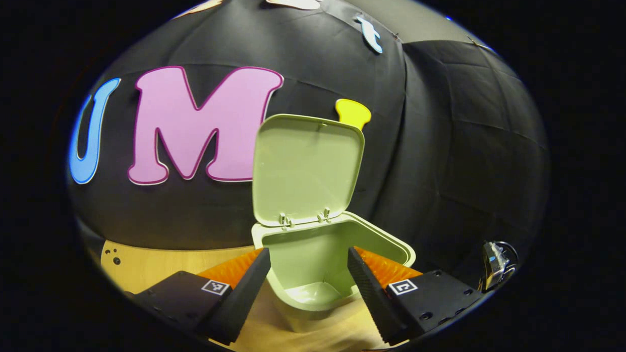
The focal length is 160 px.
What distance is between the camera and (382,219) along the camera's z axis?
2.611 ft

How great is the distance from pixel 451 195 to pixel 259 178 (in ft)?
2.705

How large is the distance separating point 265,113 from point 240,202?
0.257 metres

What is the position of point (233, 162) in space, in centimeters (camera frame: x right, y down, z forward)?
(-18.1, -3.5, 34.0)

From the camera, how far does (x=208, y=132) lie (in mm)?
287

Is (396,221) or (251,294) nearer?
(251,294)

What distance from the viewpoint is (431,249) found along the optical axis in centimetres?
58.1

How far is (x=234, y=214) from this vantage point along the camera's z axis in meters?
0.390

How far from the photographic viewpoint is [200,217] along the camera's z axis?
13.36 inches

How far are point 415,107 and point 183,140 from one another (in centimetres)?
102.4

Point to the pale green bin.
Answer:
(335, 244)

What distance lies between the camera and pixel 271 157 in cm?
21.2

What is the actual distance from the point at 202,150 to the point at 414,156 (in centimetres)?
88.3

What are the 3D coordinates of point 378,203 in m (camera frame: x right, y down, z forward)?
(0.335, 0.162, 0.780)

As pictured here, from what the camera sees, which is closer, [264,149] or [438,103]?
[264,149]

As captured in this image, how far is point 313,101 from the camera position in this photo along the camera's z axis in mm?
400

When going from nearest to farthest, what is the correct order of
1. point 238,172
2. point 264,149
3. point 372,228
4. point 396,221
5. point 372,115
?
point 264,149, point 372,228, point 238,172, point 372,115, point 396,221

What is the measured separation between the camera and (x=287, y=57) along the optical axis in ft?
1.031
